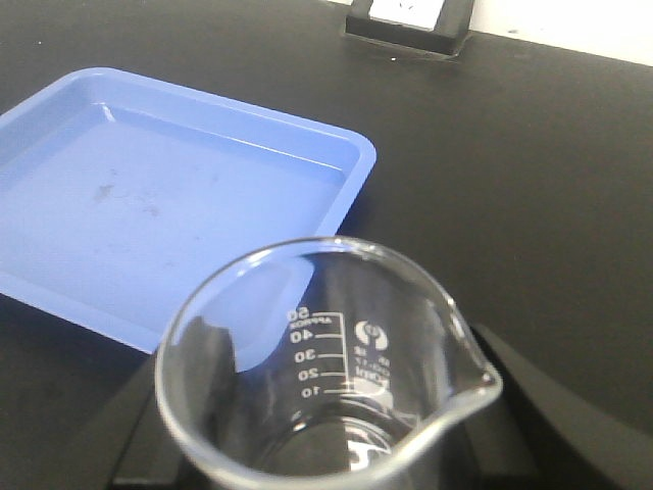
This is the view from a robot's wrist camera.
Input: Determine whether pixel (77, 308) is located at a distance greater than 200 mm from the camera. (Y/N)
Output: Y.
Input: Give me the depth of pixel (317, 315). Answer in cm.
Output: That's 12.2 cm.
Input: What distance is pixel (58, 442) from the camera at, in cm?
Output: 28.2 cm.
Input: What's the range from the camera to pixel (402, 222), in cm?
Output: Estimated at 42.0 cm.
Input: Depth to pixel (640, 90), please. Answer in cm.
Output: Depth: 59.5 cm.
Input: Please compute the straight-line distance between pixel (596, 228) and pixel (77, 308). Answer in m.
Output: roughly 0.396 m
